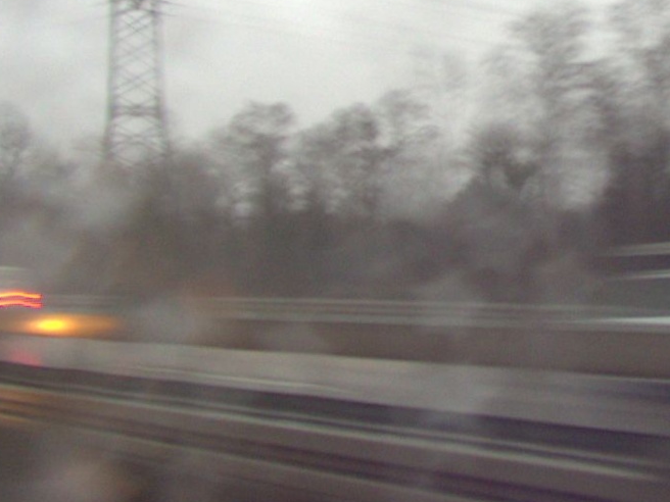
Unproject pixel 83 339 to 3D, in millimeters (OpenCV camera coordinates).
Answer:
(-1588, 562, 6975)

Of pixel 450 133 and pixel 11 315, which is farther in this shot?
pixel 450 133

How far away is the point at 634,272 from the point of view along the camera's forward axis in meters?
3.76

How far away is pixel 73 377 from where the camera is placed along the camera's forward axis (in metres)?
8.50

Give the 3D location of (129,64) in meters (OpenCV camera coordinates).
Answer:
(-0.57, -0.51, 3.04)

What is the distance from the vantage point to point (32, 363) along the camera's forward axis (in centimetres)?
901

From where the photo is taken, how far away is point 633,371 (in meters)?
3.75

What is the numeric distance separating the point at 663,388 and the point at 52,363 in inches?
221

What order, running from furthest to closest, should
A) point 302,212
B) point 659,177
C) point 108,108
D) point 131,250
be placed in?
point 302,212
point 131,250
point 659,177
point 108,108

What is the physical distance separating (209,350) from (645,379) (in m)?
2.88

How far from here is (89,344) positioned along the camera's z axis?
7.01m

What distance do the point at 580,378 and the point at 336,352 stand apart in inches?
52.8

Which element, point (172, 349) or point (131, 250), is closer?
point (172, 349)

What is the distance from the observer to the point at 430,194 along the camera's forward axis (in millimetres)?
79918

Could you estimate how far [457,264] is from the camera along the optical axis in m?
56.1

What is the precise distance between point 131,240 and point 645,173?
33426mm

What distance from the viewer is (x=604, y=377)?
13.0 ft

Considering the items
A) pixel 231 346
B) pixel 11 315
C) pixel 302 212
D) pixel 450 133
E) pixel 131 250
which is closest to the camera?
pixel 231 346

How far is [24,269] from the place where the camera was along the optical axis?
2731cm

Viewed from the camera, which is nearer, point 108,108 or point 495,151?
point 108,108

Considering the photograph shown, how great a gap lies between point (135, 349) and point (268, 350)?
4.77 feet

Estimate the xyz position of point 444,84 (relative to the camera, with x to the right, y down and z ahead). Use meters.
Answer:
(6.10, -8.92, 55.95)

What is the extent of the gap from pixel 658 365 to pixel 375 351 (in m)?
1.55
